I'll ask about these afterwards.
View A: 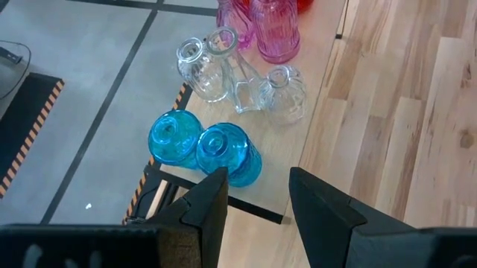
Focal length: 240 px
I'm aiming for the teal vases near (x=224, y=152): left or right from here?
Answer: left
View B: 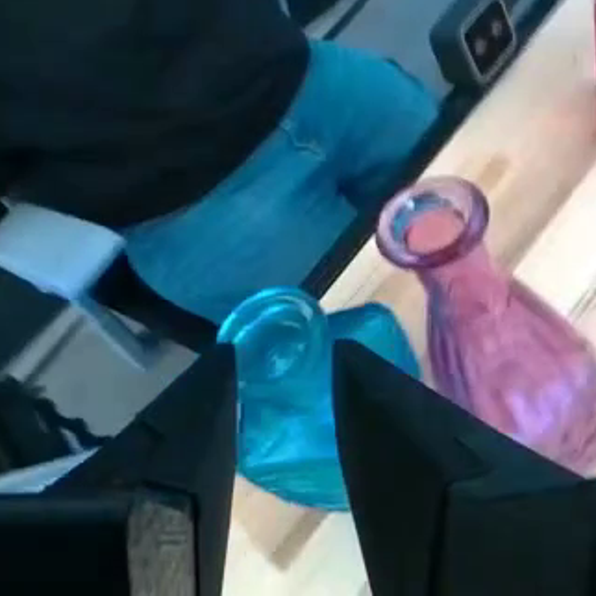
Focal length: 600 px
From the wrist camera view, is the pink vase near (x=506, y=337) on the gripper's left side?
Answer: nope
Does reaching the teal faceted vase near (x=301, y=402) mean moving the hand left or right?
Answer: right
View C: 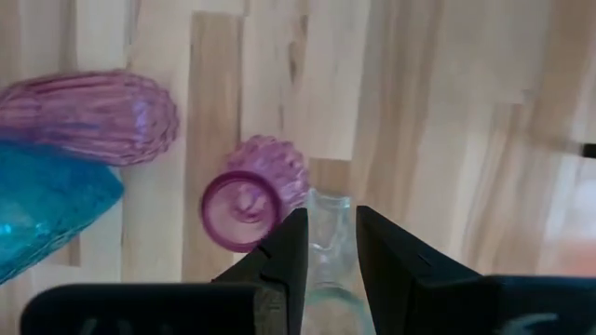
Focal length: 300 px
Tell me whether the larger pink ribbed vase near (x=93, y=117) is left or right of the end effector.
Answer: left
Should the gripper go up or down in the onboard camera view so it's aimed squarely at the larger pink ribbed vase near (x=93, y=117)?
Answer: up
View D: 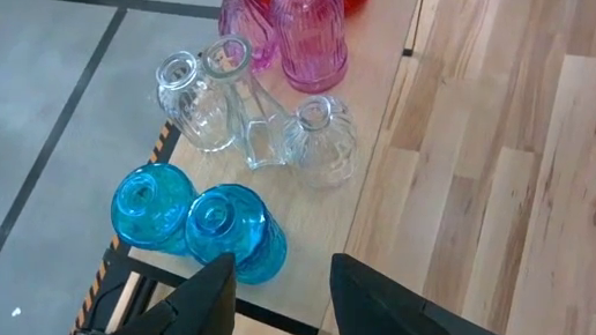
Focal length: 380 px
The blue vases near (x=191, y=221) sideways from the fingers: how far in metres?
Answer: 0.053 m to the left
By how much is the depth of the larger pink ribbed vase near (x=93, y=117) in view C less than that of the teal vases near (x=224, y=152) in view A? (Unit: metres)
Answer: 0.066 m
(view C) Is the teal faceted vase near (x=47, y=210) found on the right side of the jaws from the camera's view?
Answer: nope
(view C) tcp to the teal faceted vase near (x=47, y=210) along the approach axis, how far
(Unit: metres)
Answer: 0.052 m
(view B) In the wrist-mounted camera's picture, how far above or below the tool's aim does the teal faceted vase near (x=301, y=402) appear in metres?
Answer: 0.071 m down
